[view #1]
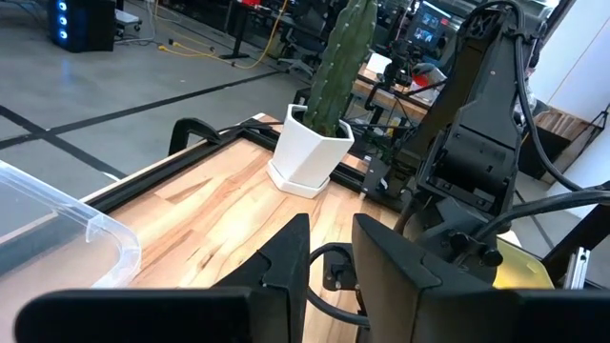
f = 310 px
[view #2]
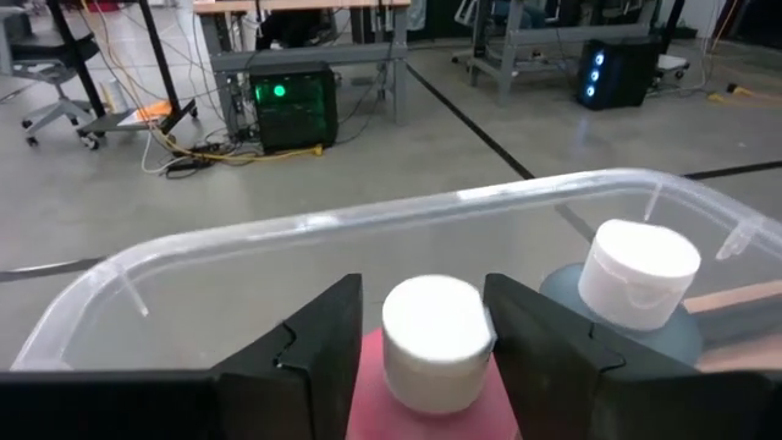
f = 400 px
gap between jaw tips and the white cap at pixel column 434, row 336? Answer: 23 millimetres.
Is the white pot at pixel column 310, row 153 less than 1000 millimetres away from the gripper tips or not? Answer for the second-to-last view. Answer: Yep.
